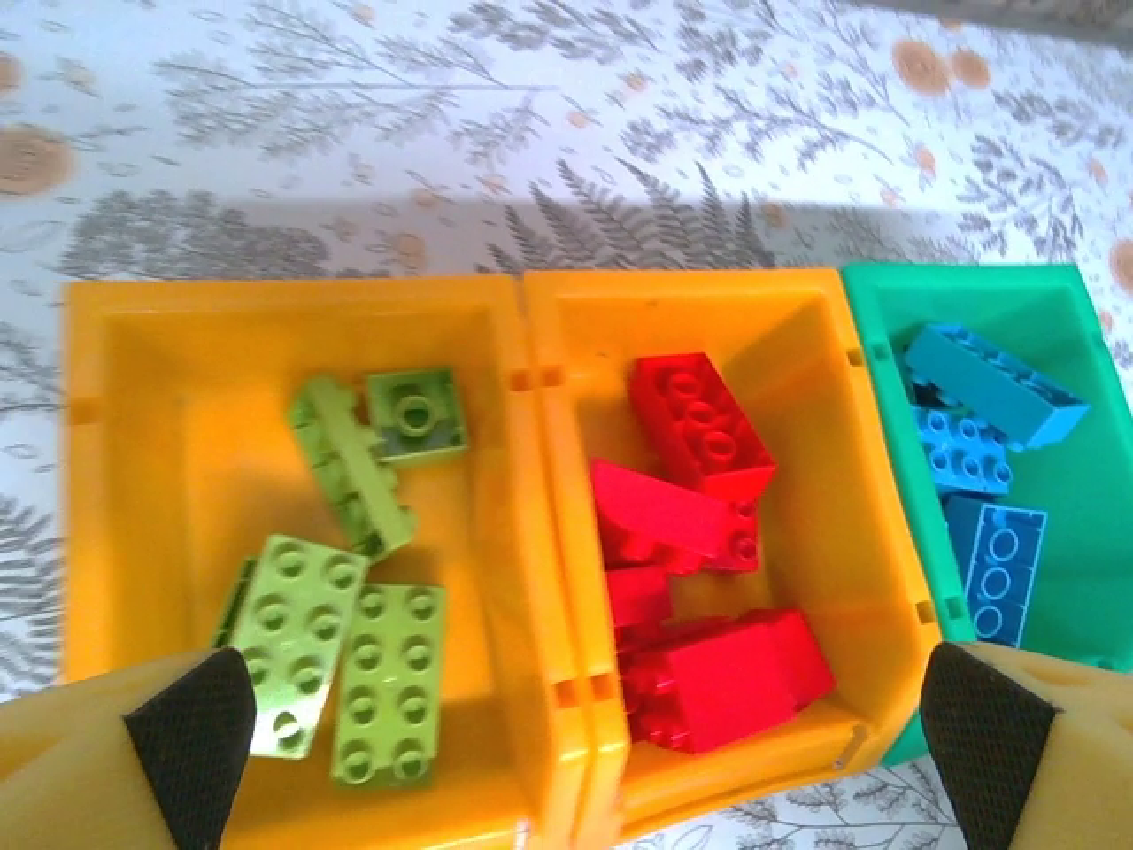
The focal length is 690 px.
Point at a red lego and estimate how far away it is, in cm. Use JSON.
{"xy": [701, 434], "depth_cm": 26.3}
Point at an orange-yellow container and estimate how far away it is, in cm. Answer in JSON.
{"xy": [776, 332], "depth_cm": 26.7}
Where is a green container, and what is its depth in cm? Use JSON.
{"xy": [1032, 310], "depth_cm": 29.2}
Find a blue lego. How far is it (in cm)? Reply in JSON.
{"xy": [978, 376], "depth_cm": 27.9}
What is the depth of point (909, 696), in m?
0.223
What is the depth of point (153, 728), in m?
0.074
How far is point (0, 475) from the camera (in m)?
0.226
